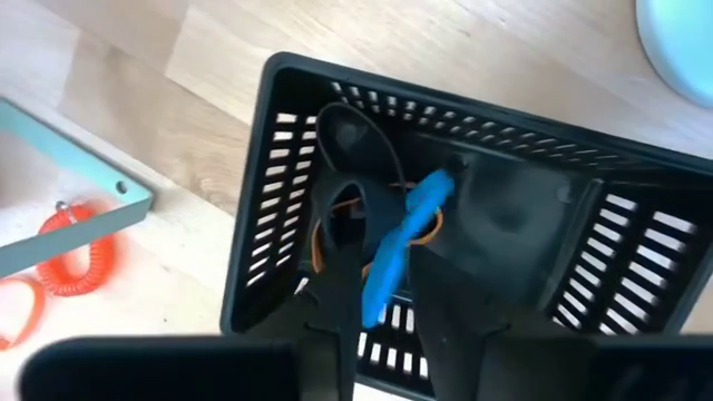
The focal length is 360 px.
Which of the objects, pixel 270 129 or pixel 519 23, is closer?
pixel 270 129

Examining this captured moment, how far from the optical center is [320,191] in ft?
0.571

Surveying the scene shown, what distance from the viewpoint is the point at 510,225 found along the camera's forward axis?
0.170m

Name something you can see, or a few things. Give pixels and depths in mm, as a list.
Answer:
- black basket (479, 212): 171 mm
- orange coil (72, 262): 213 mm

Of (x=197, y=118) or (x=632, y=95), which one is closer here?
(x=632, y=95)

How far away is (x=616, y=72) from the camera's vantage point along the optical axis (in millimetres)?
152

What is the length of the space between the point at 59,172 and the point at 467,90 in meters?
0.222

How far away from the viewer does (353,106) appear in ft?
0.508

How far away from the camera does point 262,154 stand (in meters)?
0.130

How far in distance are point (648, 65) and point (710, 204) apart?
0.068 metres

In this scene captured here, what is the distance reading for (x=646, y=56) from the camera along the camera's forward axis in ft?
0.489

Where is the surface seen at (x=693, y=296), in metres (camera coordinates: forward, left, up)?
(0.116, -0.110, -0.032)

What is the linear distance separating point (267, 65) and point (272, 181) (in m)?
0.044

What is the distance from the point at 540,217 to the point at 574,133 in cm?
6.5

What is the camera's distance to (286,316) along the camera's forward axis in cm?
6.3

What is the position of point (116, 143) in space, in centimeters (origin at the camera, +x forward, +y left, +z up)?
(19.3, 12.8, 3.0)

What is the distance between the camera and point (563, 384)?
42 millimetres
